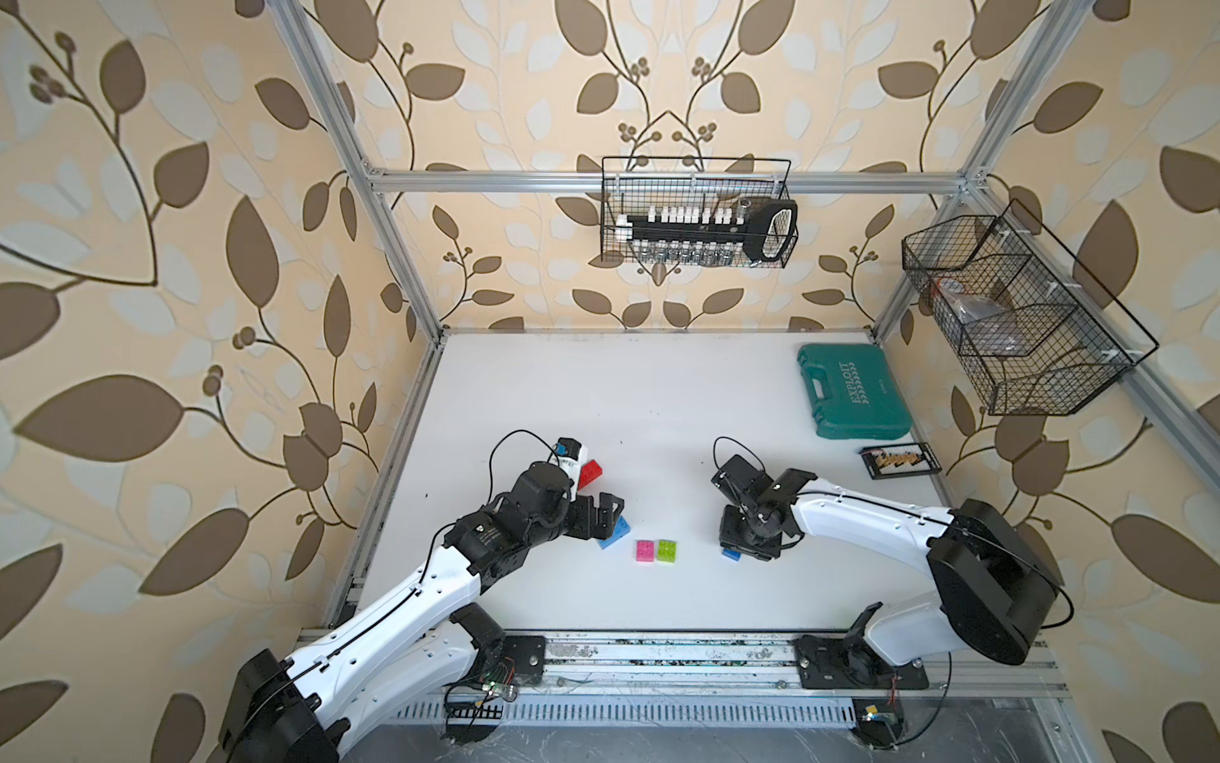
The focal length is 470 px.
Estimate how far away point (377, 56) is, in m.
0.788
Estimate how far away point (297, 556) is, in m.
0.773
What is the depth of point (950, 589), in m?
0.446
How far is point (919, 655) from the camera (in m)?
0.580
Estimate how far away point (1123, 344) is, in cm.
62.5
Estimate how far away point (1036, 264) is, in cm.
75.2
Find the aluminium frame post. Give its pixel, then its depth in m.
(1058, 27), 0.723 m
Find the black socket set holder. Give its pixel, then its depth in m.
(761, 229), 0.848 m
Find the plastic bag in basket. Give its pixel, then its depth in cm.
(989, 326), 71.3 cm
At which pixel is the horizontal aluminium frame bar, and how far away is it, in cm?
(369, 183), 93.4 cm
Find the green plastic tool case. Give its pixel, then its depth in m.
(853, 389), 1.044 m
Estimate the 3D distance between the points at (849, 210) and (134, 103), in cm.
111.7
